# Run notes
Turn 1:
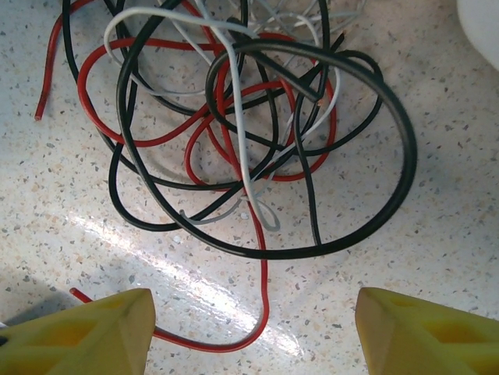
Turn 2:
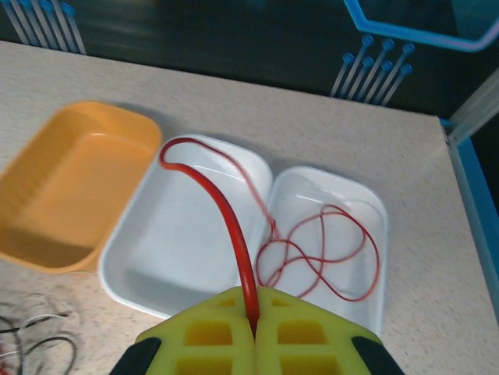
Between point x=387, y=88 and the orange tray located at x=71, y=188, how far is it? 58.6 cm.
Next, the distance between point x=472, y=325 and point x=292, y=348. 49.4 cm.
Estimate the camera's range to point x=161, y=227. 43.3 cm.
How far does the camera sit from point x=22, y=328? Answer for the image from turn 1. 6.9 cm.
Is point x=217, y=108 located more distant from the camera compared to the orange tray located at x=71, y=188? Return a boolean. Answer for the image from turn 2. True
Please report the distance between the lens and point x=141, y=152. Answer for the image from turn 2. 48.9 cm.
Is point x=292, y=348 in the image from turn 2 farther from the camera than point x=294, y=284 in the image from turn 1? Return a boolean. False
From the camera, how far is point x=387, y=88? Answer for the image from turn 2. 59.4 cm.
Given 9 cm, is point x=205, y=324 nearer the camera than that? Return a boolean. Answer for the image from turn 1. False
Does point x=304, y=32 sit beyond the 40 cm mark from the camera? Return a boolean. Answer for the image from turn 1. False
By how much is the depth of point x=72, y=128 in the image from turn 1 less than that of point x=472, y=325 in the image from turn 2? 24.9 cm.
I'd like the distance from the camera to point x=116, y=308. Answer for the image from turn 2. 37.7 cm.
